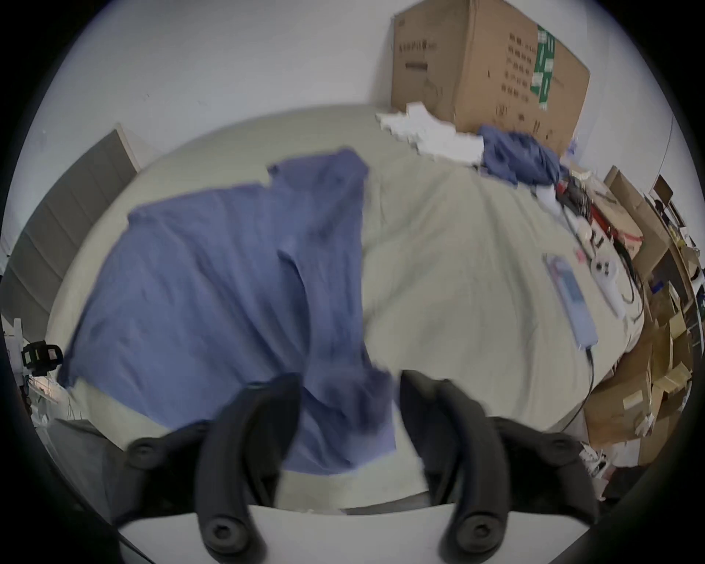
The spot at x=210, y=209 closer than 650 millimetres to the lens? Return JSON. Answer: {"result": true}
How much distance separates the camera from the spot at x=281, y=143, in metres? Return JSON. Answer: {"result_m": 0.431}
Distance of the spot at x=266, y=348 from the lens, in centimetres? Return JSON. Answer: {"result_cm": 17.0}
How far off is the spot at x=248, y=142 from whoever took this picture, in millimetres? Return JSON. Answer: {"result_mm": 470}
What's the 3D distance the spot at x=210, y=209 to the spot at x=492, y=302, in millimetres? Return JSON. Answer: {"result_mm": 417}
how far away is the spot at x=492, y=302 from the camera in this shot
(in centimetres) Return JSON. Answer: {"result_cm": 19.4}
